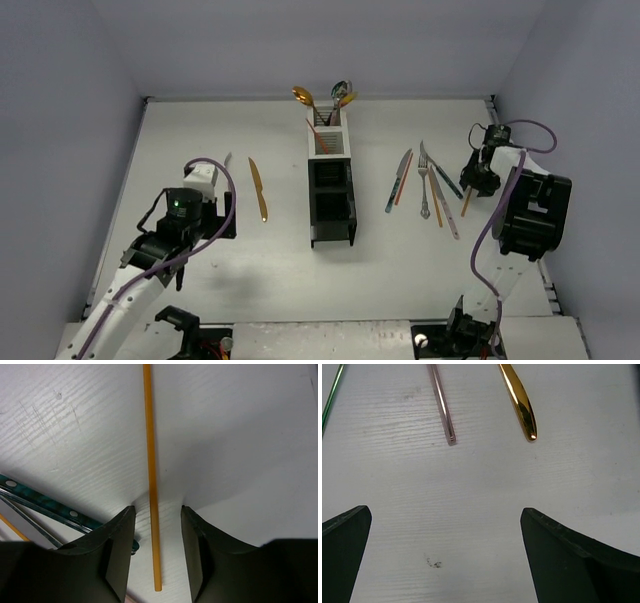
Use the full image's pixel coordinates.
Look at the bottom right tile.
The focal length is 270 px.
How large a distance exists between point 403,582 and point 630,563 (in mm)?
250

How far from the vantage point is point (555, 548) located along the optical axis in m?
0.104

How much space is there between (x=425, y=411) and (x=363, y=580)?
19.4 centimetres

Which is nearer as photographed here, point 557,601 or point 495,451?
point 557,601

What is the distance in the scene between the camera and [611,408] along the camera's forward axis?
0.306 meters

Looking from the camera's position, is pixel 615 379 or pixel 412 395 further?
pixel 615 379

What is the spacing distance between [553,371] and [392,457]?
0.660 feet

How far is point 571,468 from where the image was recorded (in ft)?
0.980

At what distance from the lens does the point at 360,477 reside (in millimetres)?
277

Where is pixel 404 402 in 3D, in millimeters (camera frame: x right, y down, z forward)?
(-84, -90, 285)

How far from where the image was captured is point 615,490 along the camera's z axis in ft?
0.991

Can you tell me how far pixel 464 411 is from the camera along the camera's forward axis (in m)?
0.291

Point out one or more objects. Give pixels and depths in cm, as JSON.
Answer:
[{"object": "gold knife", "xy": [512, 382], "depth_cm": 29.5}, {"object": "pink-handled utensil", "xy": [438, 389], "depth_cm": 28.7}, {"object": "teal fork", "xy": [328, 406], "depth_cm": 27.6}]

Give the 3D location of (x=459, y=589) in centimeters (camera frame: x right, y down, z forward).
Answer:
(-2.3, 11.2, 28.2)

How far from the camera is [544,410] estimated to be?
299 mm

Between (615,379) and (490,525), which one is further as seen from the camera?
(615,379)

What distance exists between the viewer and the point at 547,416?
0.299m

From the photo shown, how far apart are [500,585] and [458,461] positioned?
14.0 cm
